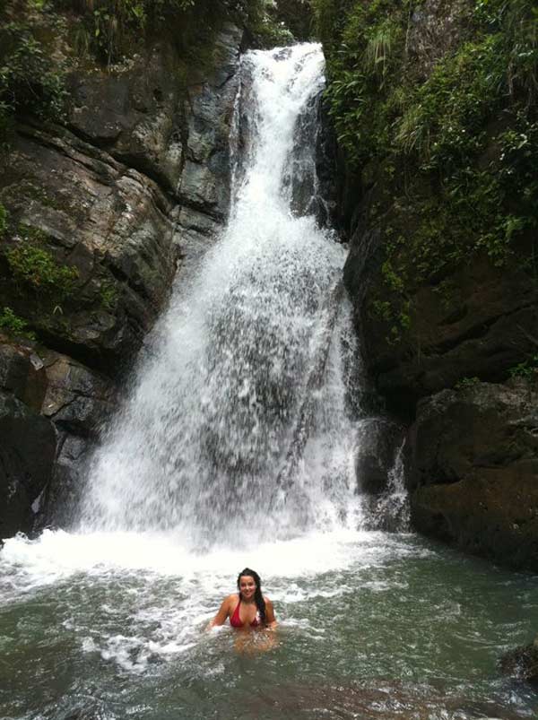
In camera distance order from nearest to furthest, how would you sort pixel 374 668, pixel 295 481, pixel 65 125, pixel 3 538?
1. pixel 374 668
2. pixel 3 538
3. pixel 295 481
4. pixel 65 125

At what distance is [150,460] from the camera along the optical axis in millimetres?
10297

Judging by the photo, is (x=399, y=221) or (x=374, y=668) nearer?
(x=374, y=668)

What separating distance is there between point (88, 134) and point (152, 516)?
8.34 metres

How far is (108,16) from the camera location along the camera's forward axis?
13.2m

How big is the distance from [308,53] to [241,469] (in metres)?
14.6

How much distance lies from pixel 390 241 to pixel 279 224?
4624 millimetres

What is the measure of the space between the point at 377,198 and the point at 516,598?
7.67 metres

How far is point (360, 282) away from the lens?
37.7ft

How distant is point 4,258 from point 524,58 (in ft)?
30.2

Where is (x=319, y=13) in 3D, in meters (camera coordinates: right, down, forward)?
(1.29, -8.80, 14.10)

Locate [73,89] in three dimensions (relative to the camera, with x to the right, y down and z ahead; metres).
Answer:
(-4.39, -6.10, 12.50)

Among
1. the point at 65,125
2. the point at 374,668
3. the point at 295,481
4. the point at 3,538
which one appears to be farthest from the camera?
the point at 65,125

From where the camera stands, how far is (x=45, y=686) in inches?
176

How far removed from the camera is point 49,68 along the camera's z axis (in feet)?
40.3

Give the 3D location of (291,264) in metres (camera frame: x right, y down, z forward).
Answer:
(0.54, -2.23, 13.04)

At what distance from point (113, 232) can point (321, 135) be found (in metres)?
7.09

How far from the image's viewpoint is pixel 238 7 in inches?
693

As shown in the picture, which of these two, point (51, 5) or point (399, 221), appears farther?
point (51, 5)

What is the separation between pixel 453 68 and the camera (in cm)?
1017

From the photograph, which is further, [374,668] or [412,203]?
[412,203]

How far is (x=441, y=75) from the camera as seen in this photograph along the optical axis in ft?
33.7

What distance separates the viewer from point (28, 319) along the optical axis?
33.3 ft
